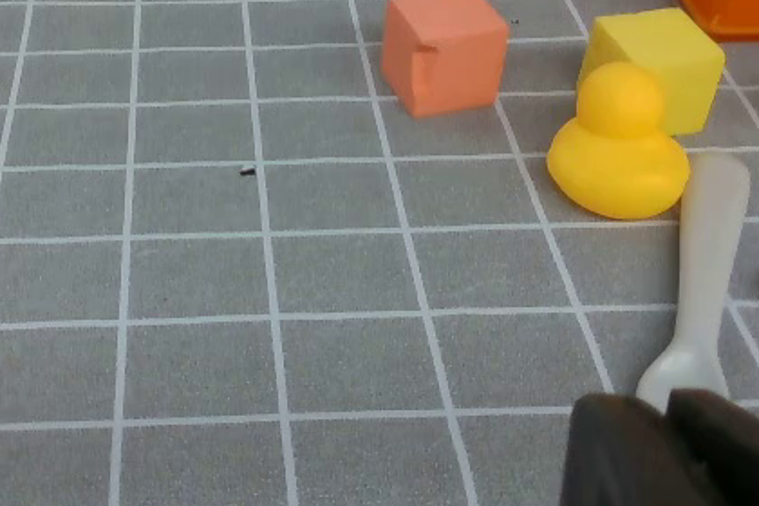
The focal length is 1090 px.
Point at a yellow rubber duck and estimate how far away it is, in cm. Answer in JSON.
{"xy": [615, 163], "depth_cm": 39.2}
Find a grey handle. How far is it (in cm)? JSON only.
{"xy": [714, 199], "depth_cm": 40.5}
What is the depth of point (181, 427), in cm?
32.9
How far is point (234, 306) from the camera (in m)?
0.368
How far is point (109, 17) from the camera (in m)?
0.514
